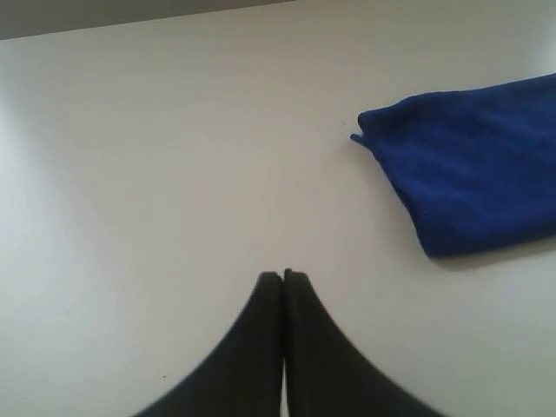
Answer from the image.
| additional distance pixel x=531, y=279 beyond pixel x=213, y=399 | 20.0 cm |
| pixel x=309, y=21 depth estimate | 60.7 cm |
| farther from lens, pixel x=65, y=274 or pixel x=151, y=336 | Pixel x=65, y=274 |
| larger camera distance pixel x=20, y=115 or pixel x=75, y=387 | Pixel x=20, y=115 |
